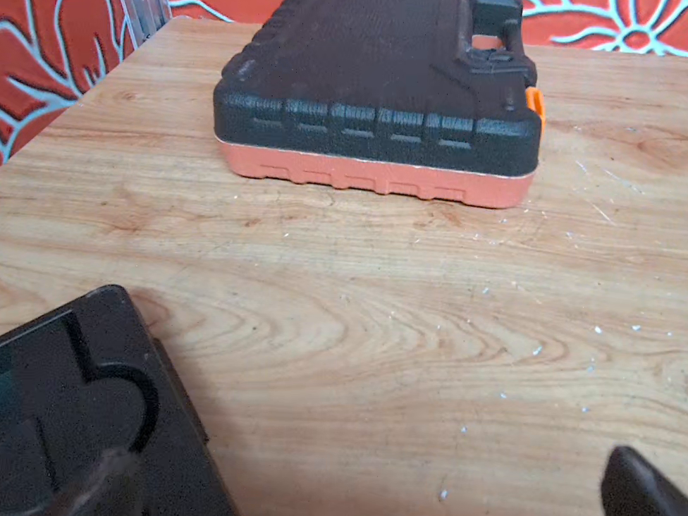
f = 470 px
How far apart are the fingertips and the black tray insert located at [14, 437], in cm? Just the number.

13.2

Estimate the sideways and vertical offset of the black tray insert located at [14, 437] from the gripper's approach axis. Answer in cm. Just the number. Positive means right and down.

(-11.6, 4.6)

